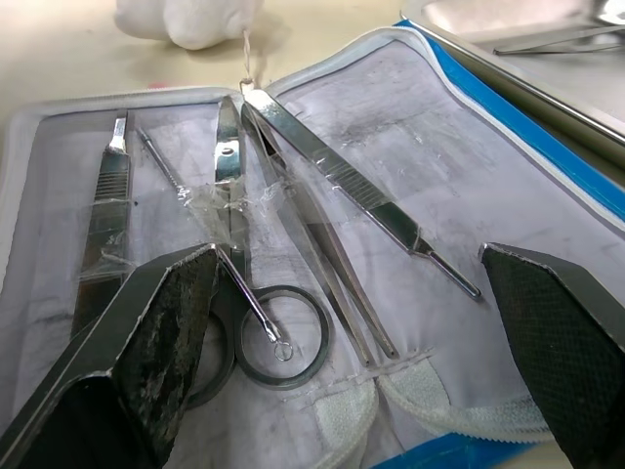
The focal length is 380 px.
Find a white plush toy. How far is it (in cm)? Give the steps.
Position in the image: (196, 24)
Endpoints: (116, 24), (251, 24)
Size in pixels = 251 - 116 = 135 px
Actual size ≈ 7.5 cm
Depth = focal length × actual size / size in pixels = 380 × 7.5 / 135 = 21.1 cm
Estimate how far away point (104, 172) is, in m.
0.13
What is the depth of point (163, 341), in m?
0.07
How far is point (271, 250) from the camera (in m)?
0.12
